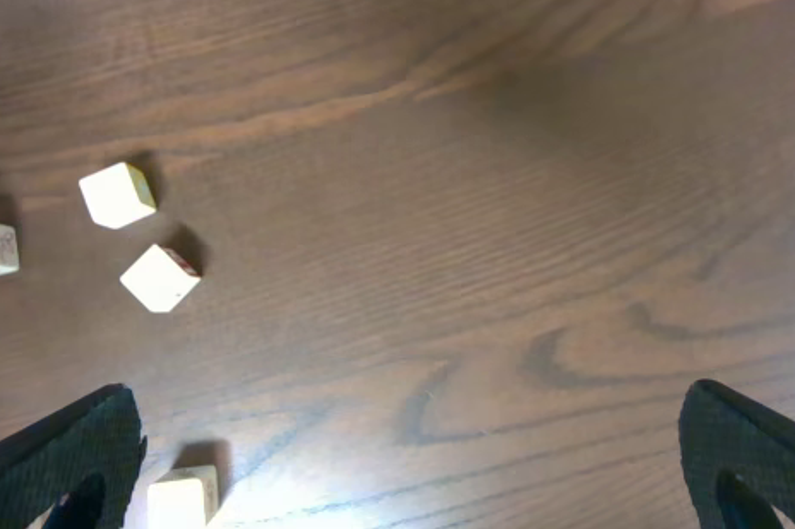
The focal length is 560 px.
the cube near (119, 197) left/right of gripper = Left.
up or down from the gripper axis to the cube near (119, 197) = Down.
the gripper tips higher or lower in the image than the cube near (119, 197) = Lower.
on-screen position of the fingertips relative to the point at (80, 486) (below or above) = Above.
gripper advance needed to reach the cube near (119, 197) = 0.249 m.
